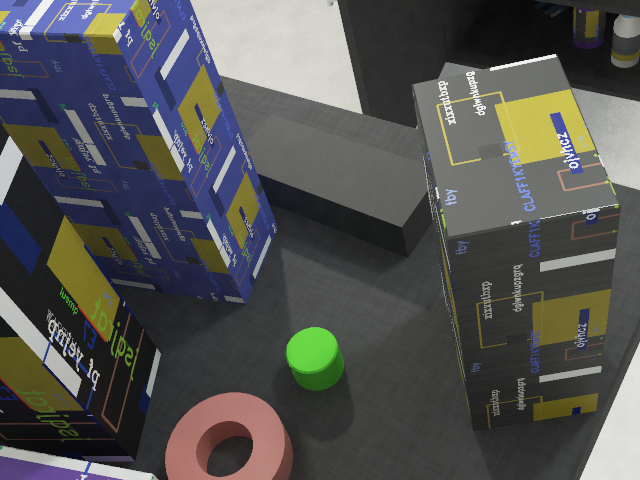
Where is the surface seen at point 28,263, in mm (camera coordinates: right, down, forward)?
(-133, 11, 373)

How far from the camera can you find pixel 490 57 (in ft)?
5.230

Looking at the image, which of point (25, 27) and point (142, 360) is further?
point (142, 360)

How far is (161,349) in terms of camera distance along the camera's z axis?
0.514 m

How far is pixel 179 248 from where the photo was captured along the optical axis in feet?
1.602

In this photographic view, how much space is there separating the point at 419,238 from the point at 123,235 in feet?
0.605

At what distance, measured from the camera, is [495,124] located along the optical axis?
0.341m

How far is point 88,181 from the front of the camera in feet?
1.505

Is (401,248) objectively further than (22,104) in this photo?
Yes

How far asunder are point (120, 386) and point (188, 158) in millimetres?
133

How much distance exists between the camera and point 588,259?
0.327 metres

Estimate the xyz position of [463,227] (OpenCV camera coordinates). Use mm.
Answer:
(55, -5, 312)

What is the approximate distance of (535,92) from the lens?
0.348 meters

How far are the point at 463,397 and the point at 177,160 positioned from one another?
0.201 m

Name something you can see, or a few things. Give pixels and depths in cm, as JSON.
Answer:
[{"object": "box", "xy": [519, 238], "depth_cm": 31.3}]

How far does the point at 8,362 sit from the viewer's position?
0.385m

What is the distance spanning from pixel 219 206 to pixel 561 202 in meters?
0.220

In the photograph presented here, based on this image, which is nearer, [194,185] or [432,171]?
[432,171]
